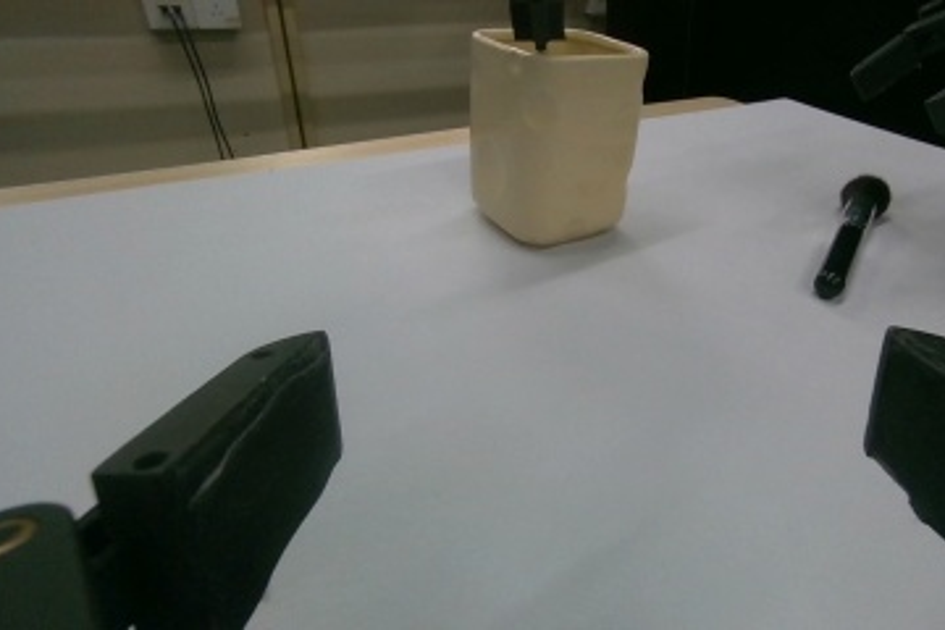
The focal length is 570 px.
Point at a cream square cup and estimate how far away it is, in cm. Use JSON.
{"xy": [555, 111], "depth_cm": 29.1}
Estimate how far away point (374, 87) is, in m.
1.47
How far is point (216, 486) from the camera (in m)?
0.06
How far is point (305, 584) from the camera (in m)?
0.17
